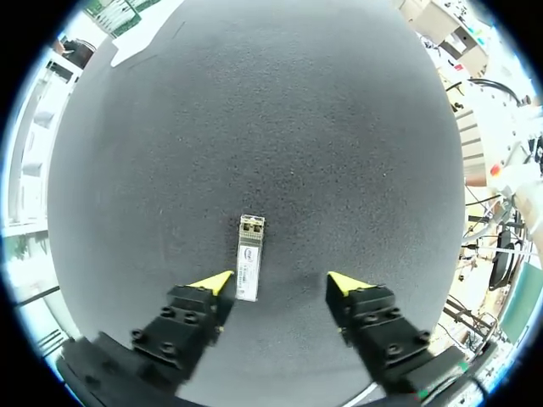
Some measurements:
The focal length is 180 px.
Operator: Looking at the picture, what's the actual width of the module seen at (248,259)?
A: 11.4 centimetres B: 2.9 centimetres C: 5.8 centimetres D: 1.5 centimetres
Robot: D
